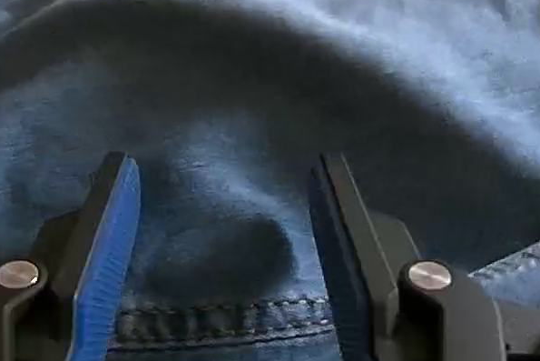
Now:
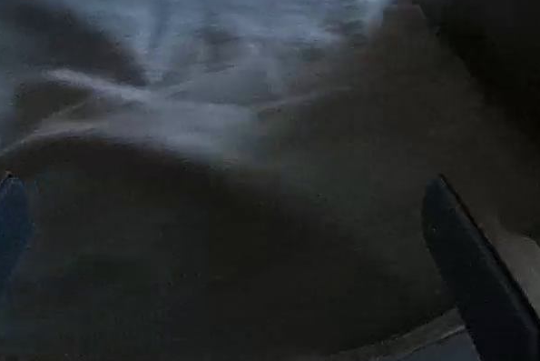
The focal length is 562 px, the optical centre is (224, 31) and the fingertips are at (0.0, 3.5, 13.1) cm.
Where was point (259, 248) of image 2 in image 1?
[371, 136]
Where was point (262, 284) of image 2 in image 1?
[377, 184]
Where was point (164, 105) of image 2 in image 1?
out of view
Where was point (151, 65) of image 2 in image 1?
out of view
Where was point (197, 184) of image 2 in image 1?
[286, 54]
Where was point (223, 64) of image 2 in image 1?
out of view
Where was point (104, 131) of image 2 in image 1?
out of view
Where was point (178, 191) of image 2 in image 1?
[260, 66]
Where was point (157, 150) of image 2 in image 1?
[233, 8]
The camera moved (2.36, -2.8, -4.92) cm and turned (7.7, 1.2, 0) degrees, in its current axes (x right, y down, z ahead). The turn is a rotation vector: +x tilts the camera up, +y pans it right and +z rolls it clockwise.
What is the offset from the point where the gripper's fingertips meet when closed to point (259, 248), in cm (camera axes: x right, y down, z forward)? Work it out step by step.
Same point in image 1: (371, 136)
Lens distortion: large, but it has little effect on this depth
With the camera's turn undone = (371, 136) rotated by (-7.7, -1.2, 0) degrees = (363, 216)
Disparity in x = 363 − 259 = 104 px
Pixels from centre = 363 − 224 = 139 px
Depth = (focal length × move right − pixels from centre × move ahead) ÷ disparity = (562 × 2.36 − 139 × (-4.92)) ÷ 104 = (1326.32 − (-683.88)) ÷ 104 = 2010.2 ÷ 104 = 19.3 cm
Right of the camera ≈ 1.3 cm
Down from the camera ≈ 7.9 cm
From the fingertips = (right, down, depth) − fingertips = (1.3, 7.9, 19.3) − (0.0, 3.5, 13.1) = (1.3, 4.4, 6.2) cm
Between the fingers? no
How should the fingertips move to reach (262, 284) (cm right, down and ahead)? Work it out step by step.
Same point in image 1: (377, 184)
Lens distortion: large, but it has little effect on this depth
With the camera's turn undone = (377, 184) rotated by (-7.7, -1.2, 0) degrees = (371, 268)
Disparity in x = 371 − 262 = 109 px
Pixels from centre = 371 − 224 = 147 px
Depth = (focal length × move right − pixels from centre × move ahead) ÷ disparity = (562 × 2.36 − 147 × (-4.92)) ÷ 109 = (1326.32 − (-723.24)) ÷ 109 = 2049.56 ÷ 109 = 18.8 cm
Right of the camera ≈ 1.4 cm
Down from the camera ≈ 9.1 cm
From the fingertips = (right, down, depth) − fingertips = (1.4, 9.1, 18.8) − (0.0, 3.5, 13.1) = (1.4, 5.6, 5.7) cm
Between the fingers? no
